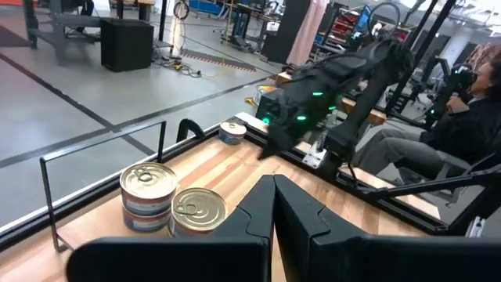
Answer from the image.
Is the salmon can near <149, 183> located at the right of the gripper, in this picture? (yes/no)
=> no
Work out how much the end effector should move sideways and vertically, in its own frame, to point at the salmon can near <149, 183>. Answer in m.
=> left: 0.178; down: 0.146
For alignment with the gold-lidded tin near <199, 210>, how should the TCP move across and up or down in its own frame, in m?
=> left: 0.092; down: 0.173
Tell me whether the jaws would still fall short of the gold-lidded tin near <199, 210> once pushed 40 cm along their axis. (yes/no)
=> no
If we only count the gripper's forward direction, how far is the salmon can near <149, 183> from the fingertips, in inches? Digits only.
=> 10.4
